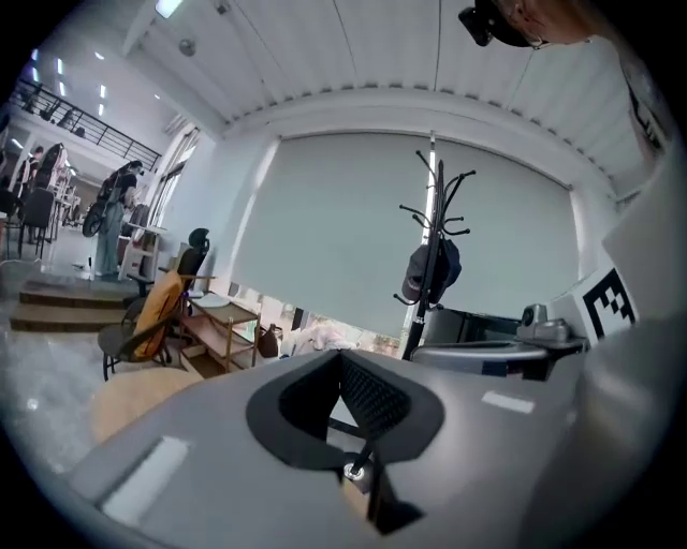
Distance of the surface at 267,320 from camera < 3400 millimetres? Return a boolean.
true

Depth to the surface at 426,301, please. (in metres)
approximately 0.58 metres

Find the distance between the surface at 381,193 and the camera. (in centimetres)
approximately 121 centimetres

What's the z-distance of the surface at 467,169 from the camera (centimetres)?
approximately 104 centimetres

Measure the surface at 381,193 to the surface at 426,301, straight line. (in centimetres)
approximately 98 centimetres

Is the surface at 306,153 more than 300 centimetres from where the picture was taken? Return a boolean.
false

